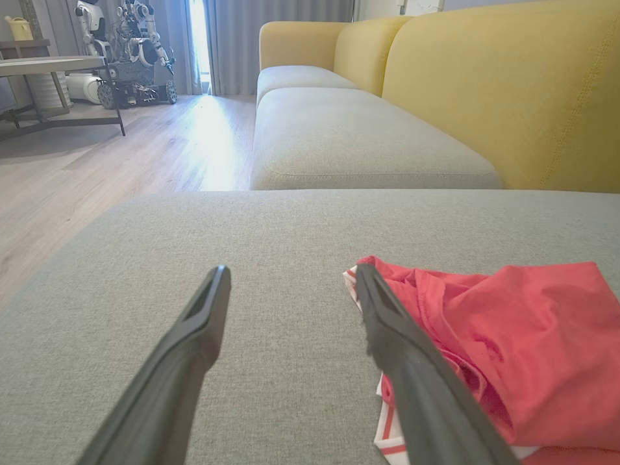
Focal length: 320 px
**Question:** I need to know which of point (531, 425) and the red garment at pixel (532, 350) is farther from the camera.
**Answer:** red garment at pixel (532, 350)

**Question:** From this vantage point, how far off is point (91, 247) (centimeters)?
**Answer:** 35.6

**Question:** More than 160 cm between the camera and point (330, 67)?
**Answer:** yes

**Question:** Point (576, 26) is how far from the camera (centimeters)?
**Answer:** 62.7

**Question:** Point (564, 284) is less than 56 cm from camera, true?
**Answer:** yes

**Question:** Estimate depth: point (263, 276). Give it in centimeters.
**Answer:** 30.3

